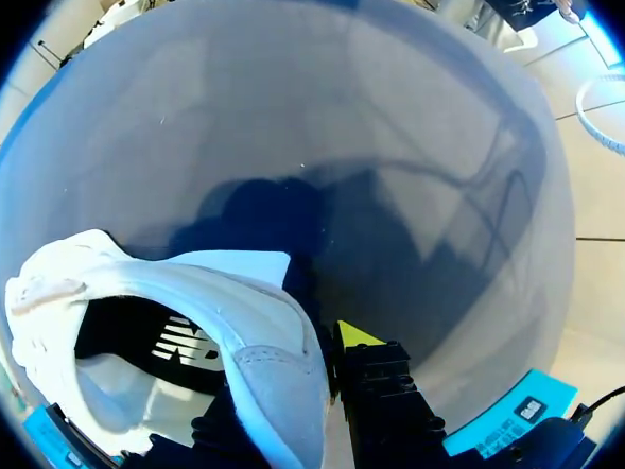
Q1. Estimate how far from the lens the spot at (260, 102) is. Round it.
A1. 14 cm

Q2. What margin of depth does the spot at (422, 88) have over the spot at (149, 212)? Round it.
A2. 3 cm

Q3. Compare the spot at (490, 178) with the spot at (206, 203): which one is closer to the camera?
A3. The spot at (206, 203)

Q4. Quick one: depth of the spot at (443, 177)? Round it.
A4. 16 cm

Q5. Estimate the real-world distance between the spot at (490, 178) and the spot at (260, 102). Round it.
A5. 23 cm

